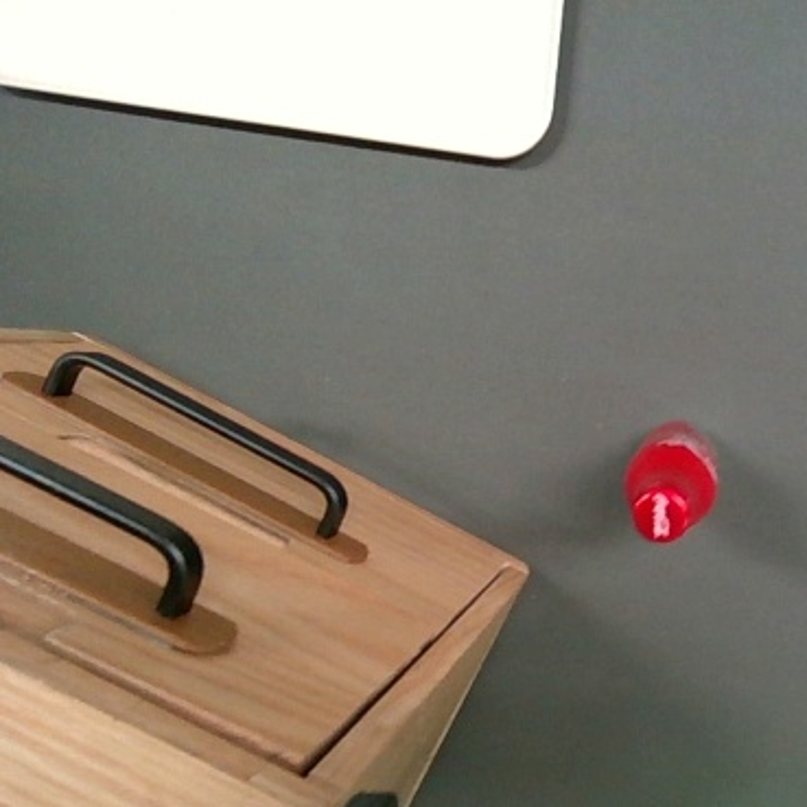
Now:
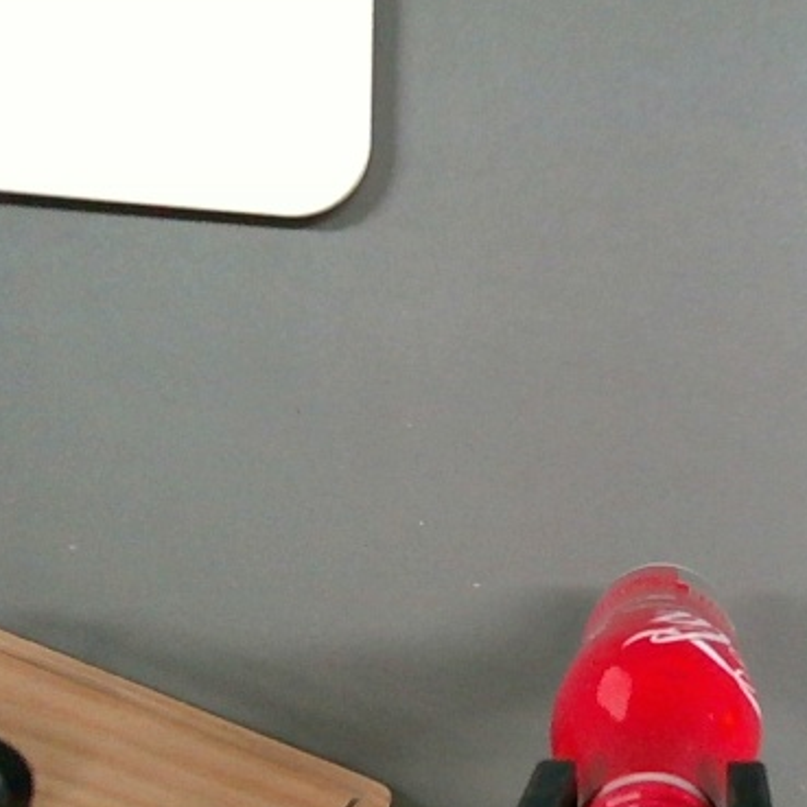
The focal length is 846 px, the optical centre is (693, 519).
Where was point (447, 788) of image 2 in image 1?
[565, 568]
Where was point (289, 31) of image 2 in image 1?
[503, 29]
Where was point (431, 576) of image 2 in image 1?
[567, 417]
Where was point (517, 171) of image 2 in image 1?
[649, 135]
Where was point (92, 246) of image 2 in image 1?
[358, 170]
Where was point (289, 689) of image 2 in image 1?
[464, 489]
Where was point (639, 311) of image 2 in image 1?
[726, 240]
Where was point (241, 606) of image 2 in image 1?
[436, 428]
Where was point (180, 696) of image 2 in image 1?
[390, 488]
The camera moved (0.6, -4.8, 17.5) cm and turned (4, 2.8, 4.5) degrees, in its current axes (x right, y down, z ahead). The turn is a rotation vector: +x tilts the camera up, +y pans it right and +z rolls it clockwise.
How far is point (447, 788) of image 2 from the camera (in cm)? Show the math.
In image 1: (565, 568)
Lens distortion: small
With the camera's turn undone = (565, 568) rotated by (-4, -2.8, -4.5) degrees = (528, 640)
Disparity in y = 640 - 788 = -148 px
Pixels from centre = 640 - 519 = 121 px
Depth = (focal length × move down - pixels from centre × move ahead) / disparity = (846 × (-4.8) - 121 × 17.5) / (-148) = (-4060.8 - 2117.5) / (-148) = -6178.3 / (-148) = 41.7 cm
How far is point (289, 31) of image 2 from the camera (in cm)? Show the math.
In image 1: (503, 29)
Lens distortion: small
With the camera's turn undone = (503, 29) rotated by (-4, -2.8, -4.5) degrees = (432, 116)
Disparity in x = 432 - 289 = 143 px
Pixels from centre = 432 - 693 = -261 px
Depth = (focal length × move right - pixels from centre × move ahead) / disparity = (846 × 0.6 - (-261) × 17.5) / 143 = (507.6 - (-4567.5)) / 143 = 5075.1 / 143 = 35.5 cm
